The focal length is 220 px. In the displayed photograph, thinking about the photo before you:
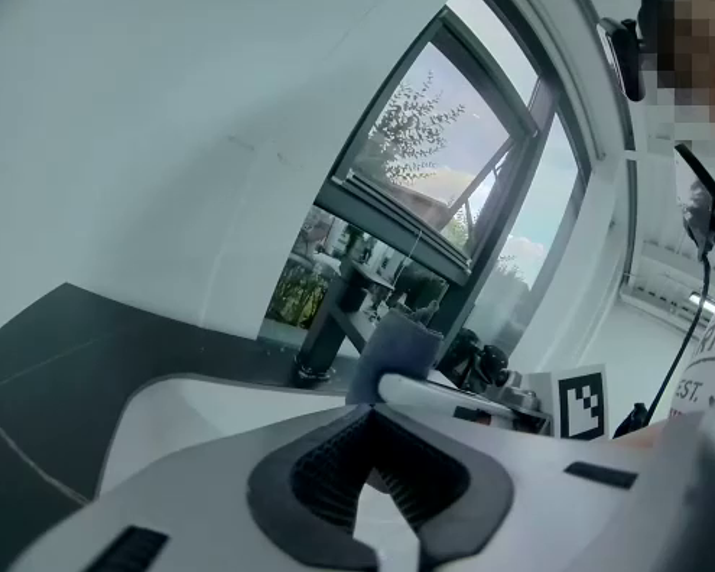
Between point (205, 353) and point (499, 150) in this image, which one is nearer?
point (205, 353)

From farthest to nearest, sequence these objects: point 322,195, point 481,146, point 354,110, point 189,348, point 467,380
1. point 467,380
2. point 481,146
3. point 322,195
4. point 354,110
5. point 189,348

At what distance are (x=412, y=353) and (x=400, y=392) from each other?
31 millimetres

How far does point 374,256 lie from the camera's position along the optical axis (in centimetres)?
81.3

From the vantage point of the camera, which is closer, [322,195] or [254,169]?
[254,169]

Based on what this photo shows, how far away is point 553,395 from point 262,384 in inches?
11.95

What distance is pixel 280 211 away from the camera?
1.021 feet

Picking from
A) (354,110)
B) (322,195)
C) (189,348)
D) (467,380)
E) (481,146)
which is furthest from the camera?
(467,380)

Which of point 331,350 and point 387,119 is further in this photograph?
point 387,119

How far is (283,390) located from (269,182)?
0.954 ft

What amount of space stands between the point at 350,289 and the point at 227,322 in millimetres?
214

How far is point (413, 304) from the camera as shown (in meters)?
1.01

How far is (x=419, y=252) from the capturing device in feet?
2.50

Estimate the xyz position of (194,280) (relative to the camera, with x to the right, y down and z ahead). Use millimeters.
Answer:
(-244, -10, 288)

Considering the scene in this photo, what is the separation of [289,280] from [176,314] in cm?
50.7

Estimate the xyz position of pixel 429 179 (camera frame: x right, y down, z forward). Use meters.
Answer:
(0.264, -0.399, 0.751)

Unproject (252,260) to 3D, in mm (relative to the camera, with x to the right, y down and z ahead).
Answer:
(-160, -39, 316)

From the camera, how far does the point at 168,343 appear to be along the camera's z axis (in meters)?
0.23

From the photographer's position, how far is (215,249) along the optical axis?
28.9 cm

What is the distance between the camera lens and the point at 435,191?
30.55 inches

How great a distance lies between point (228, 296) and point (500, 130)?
48.73 inches

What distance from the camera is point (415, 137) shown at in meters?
0.68

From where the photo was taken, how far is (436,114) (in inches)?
26.54
